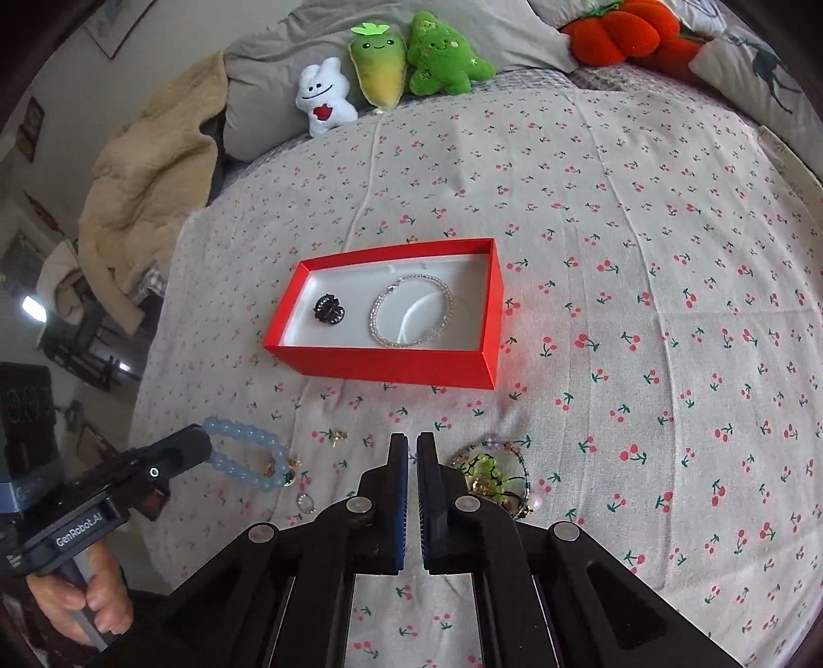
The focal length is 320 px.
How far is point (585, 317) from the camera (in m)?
0.212
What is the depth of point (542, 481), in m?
0.177
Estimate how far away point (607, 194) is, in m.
0.251
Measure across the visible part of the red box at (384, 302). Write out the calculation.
Physical span ≈ 10.8 cm
Opposite edges: (379, 382), (388, 246)
Apparent span = √((388 - 379)² + (382 - 246)²) = 136 px
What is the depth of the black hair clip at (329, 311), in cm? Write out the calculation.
Physical span ≈ 2.6 cm
Opposite edges: (318, 299), (340, 322)
Apparent span = √((340 - 318)² + (322 - 299)²) = 32 px
Depth = focal length · physical span / apparent span = 320 · 2.6 / 32 = 26.0 cm
